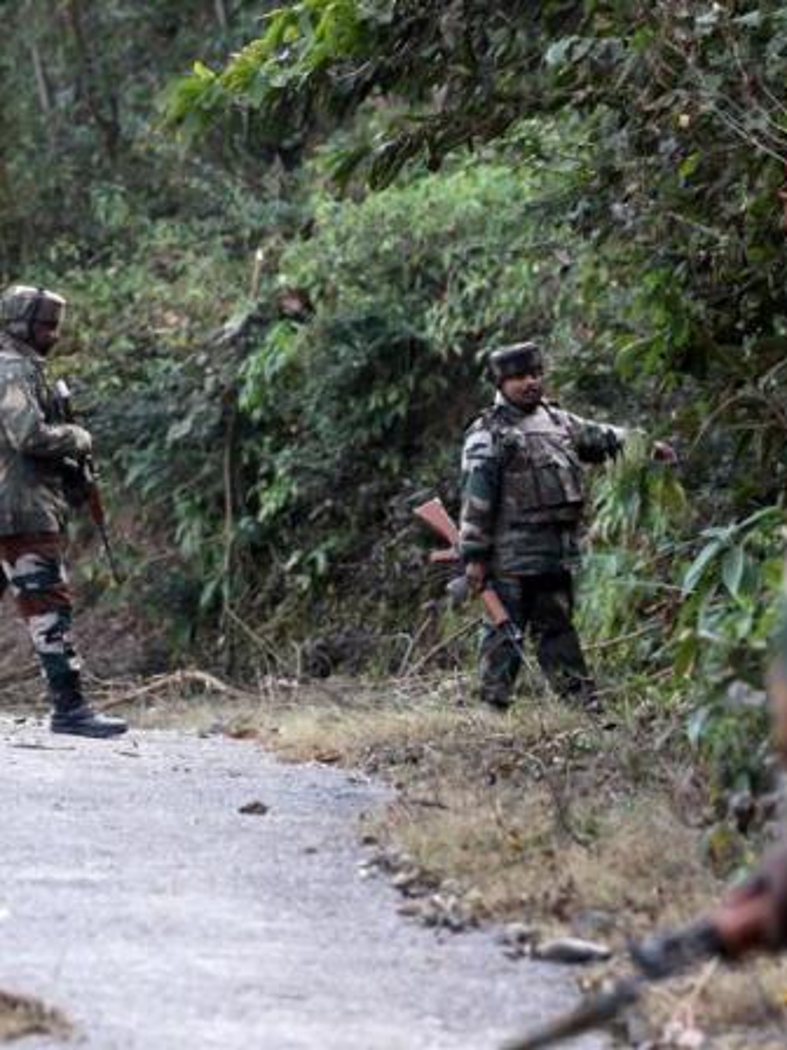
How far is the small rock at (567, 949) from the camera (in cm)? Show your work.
Edges: (533, 947), (611, 954)
Actual span: about 18.9 cm
Span in pixels = sqrt((611 - 533)^2 + (954 - 947)^2) = 78 px
Focal length: about 4770 px
Depth = focal length * actual span / span in pixels = 4770 * 18.9 / 78 = 1155.8 cm
